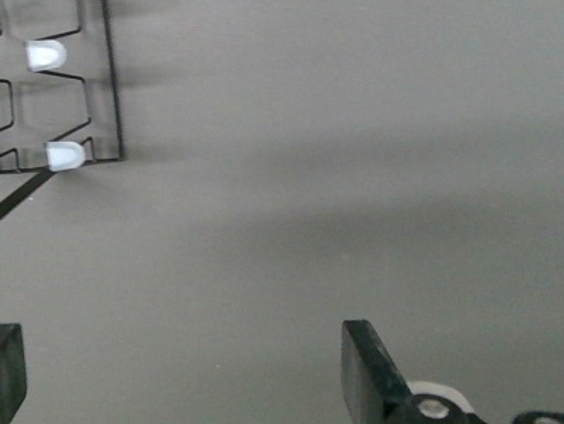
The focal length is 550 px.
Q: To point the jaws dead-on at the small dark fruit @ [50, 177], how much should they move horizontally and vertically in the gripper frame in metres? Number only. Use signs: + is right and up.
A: Can't see any small dark fruit
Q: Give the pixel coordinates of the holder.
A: [6, 61]
